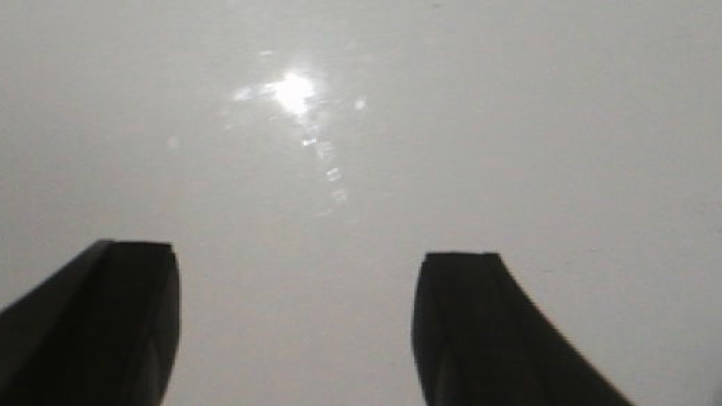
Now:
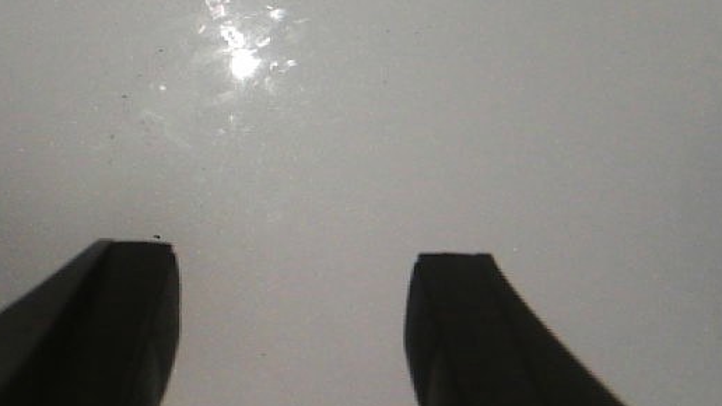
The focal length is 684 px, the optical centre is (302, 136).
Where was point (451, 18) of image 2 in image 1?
hidden
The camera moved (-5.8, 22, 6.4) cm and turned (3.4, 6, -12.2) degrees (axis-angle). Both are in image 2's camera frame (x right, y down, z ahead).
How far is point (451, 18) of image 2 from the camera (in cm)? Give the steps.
Same point in image 1: hidden, so can't triangulate
Depth by eye ≈ 34.7 cm
